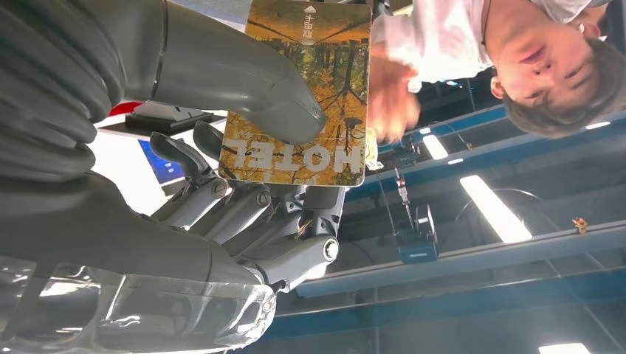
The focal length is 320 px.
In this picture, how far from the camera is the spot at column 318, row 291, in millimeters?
It's roughly 2751 mm from the lens.

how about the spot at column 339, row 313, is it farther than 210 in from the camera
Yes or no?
no

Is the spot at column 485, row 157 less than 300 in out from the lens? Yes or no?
yes

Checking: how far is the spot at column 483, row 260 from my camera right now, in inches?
About 90.6 in from the camera.

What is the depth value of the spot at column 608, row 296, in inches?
Somewhere near 69.6 in.

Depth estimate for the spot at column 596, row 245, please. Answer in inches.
The camera is 81.3 in from the spot at column 596, row 245.

